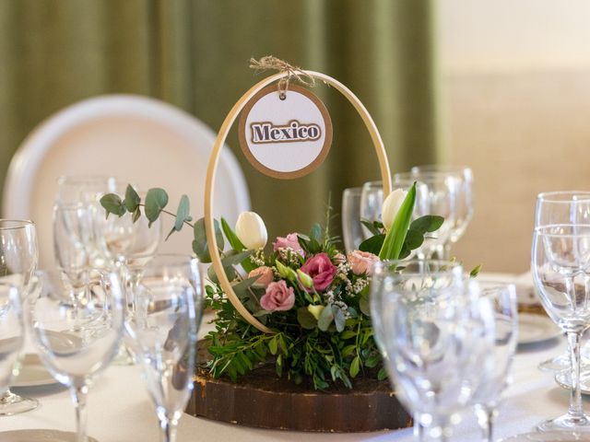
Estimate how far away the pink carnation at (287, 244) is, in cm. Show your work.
Endpoints: (273, 244), (304, 251)
Actual size ≈ 3.5 cm
Size in the image = √((304 − 273)² + (251 − 244)²) = 32 px
Focal length ≈ 1350 px
Depth = focal length × actual size / size in the image = 1350 × 3.5 / 32 = 147.7 cm
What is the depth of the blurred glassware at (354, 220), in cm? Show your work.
Endpoints: (351, 188), (353, 251)
Actual size ≈ 8.5 cm
Size in the image = √((353 − 351)² + (251 − 188)²) = 63 px
Depth = focal length × actual size / size in the image = 1350 × 8.5 / 63 = 182.1 cm
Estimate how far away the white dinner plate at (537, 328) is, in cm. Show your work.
Endpoints: (518, 331), (562, 332)
Actual size ≈ 5.6 cm
Size in the image = √((562 − 518)² + (332 − 331)²) = 44 px
Depth = focal length × actual size / size in the image = 1350 × 5.6 / 44 = 171.8 cm
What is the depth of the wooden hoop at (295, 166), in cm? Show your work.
Endpoints: (364, 106), (217, 280)
Actual size ≈ 23.4 cm
Size in the image = √((364 − 217)² + (280 − 106)²) = 228 px
Depth = focal length × actual size / size in the image = 1350 × 23.4 / 228 = 138.6 cm
